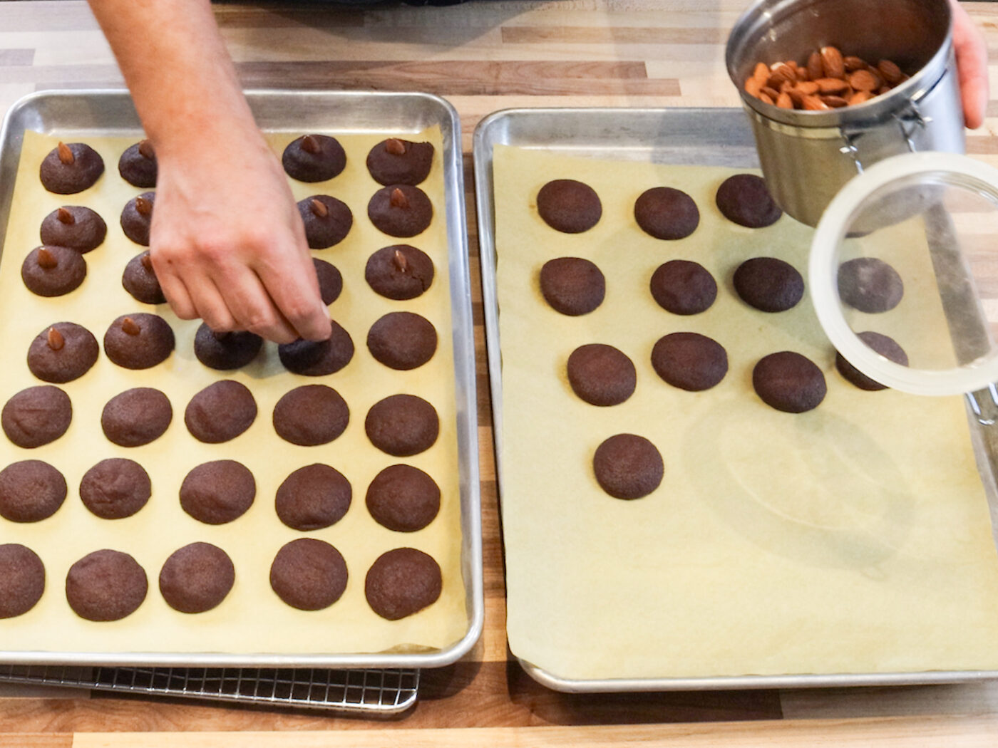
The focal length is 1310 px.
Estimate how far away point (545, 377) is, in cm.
96.5
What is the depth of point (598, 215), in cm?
104.2
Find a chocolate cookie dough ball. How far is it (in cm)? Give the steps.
Position in the image: (106, 585)
Edges: (66, 591), (147, 580)
Size in the image = sqrt((147 - 66)^2 + (591 - 580)^2) = 82 px
Physical size ≈ 5.4 cm
Depth = focal length * physical size / size in the image = 1310 * 5.4 / 82 = 86.3 cm
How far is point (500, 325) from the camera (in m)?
0.978
